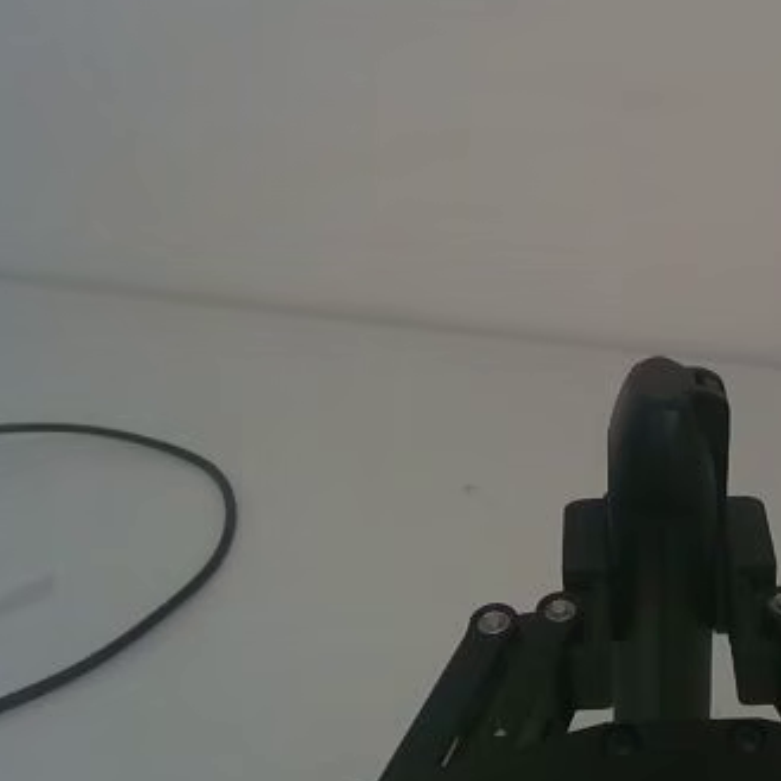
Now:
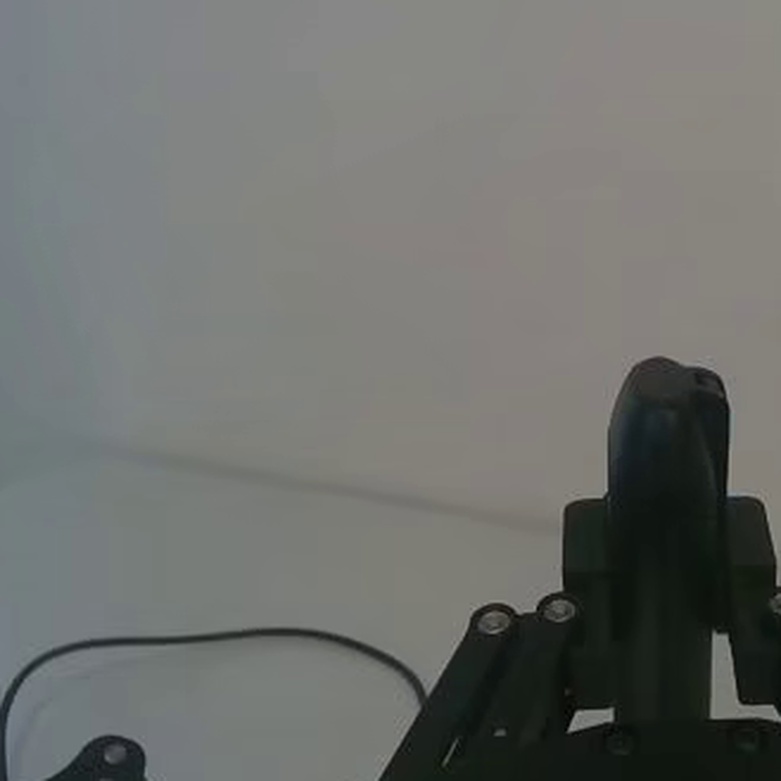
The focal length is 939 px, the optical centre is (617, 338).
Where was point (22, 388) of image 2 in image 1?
out of view
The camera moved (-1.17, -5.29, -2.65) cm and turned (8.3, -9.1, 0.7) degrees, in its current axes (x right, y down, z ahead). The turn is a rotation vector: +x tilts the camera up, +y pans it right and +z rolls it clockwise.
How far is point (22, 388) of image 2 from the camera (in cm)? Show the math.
Match in image 1: out of view, so can't triangulate
Estimated depth ~ 90.3 cm
